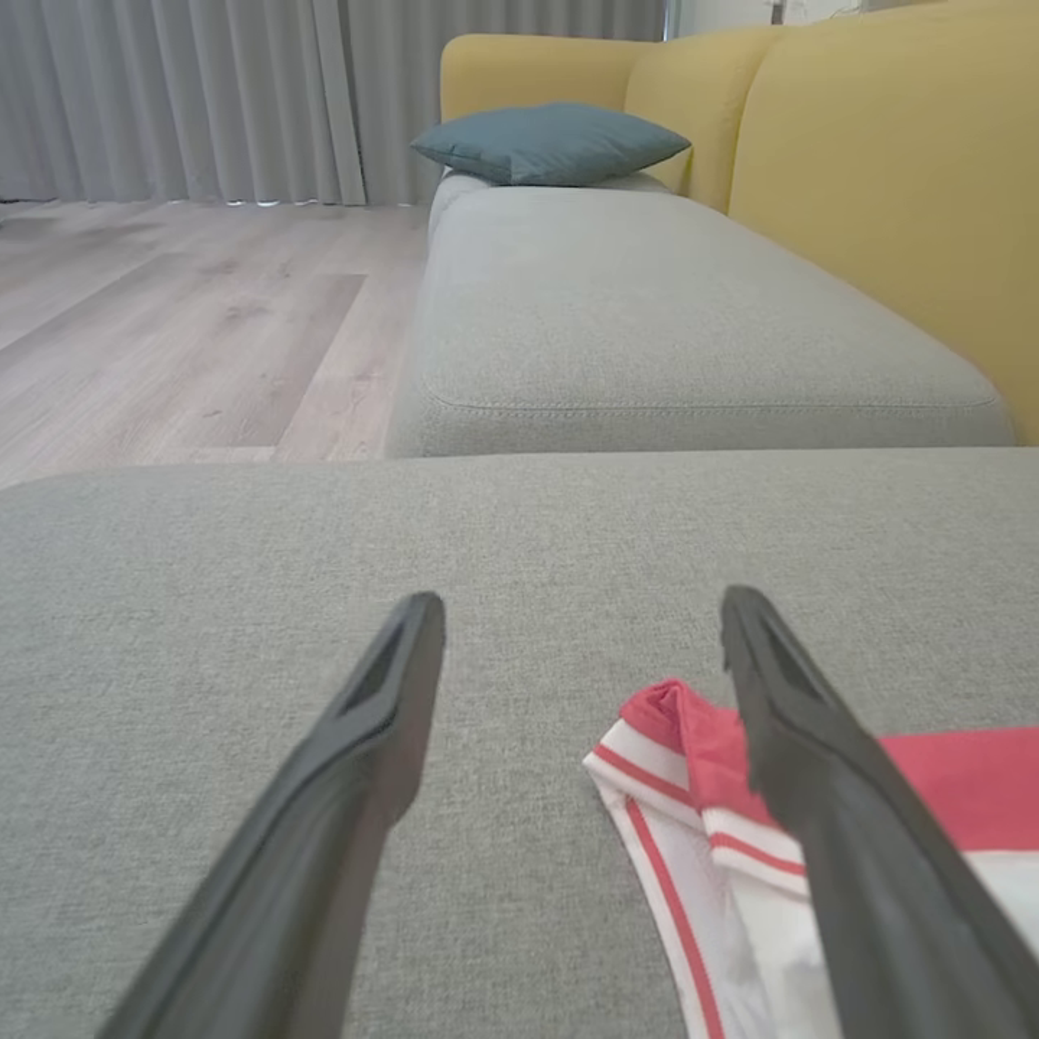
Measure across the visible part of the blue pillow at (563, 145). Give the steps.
True size ≈ 65.3 cm
Edge pixels: (411, 145), (690, 145)
Size in pixels = 690 - 411 = 279 px
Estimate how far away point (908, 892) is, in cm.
6.1
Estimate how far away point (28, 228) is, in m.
2.58
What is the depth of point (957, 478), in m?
0.38
